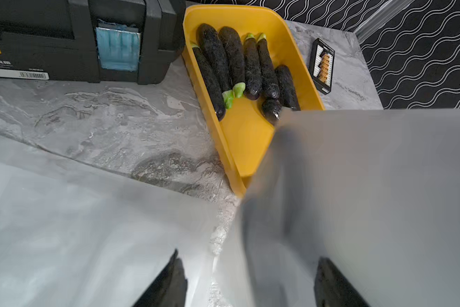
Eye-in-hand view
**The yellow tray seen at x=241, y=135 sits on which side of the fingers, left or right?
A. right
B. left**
B

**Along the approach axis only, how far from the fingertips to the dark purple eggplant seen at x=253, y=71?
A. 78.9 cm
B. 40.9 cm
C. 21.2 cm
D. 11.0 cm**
B

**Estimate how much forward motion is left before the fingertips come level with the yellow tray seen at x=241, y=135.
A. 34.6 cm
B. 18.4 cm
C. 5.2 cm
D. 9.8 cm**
A

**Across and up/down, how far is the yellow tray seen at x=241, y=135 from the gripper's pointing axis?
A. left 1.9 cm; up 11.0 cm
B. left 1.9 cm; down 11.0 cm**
B

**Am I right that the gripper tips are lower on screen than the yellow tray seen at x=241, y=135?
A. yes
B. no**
A

